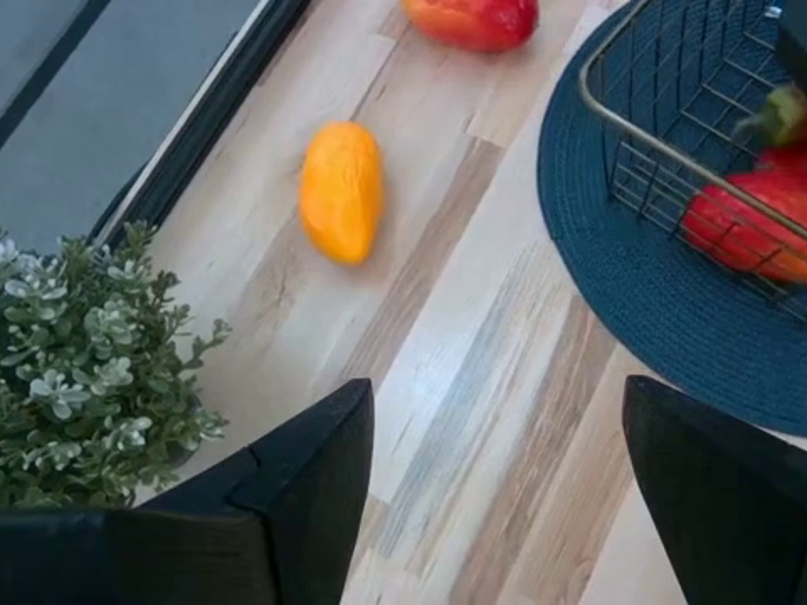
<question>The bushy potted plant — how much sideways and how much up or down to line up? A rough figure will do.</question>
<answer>167 mm left and 58 mm down</answer>
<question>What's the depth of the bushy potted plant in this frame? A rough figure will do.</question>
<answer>216 mm</answer>
